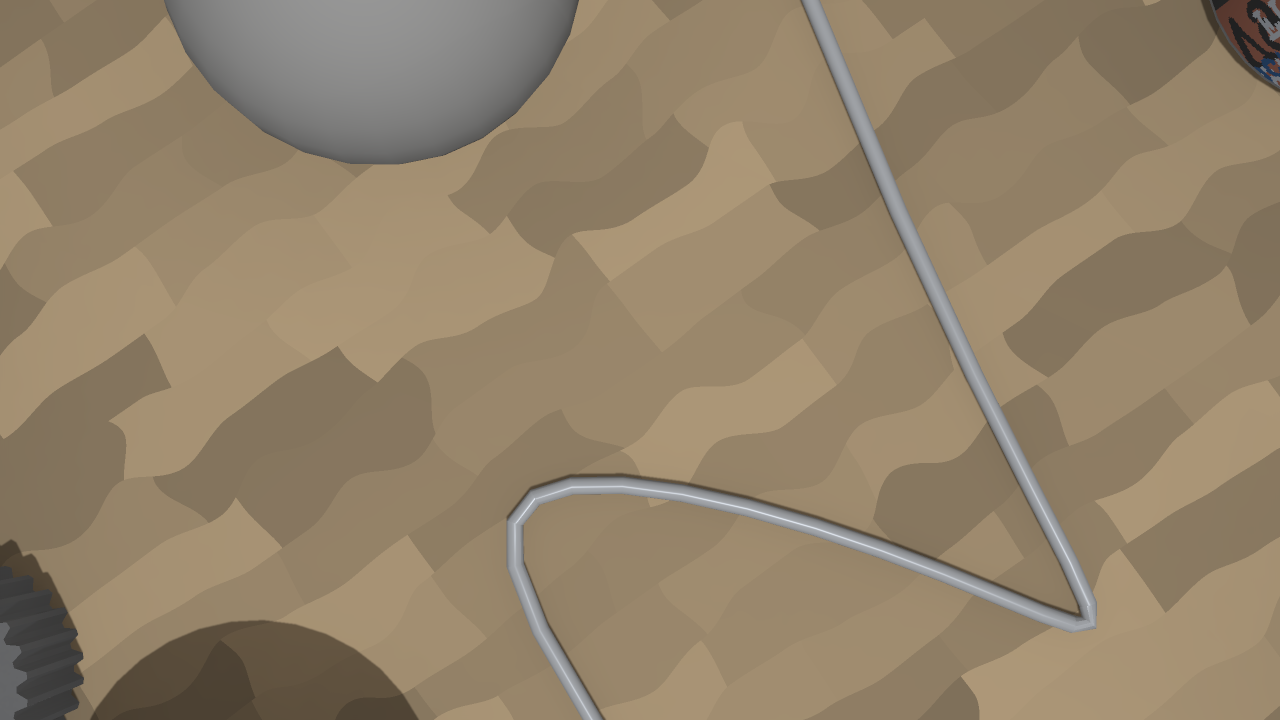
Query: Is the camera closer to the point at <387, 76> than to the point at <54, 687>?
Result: Yes
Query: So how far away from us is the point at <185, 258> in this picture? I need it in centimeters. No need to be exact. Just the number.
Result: 25
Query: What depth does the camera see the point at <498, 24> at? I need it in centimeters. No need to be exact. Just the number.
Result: 20
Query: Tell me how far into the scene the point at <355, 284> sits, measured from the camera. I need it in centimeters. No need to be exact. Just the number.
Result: 25
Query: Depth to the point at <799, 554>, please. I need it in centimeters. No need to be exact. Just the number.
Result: 24
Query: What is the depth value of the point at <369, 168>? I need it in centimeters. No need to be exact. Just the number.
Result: 25
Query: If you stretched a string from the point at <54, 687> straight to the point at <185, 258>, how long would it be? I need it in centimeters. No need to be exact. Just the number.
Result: 8
